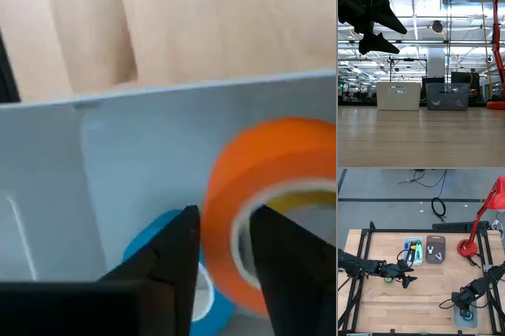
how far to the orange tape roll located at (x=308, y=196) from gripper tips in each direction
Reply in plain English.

The move is 1.0 inches right, 0.4 inches up and 0.2 inches back.

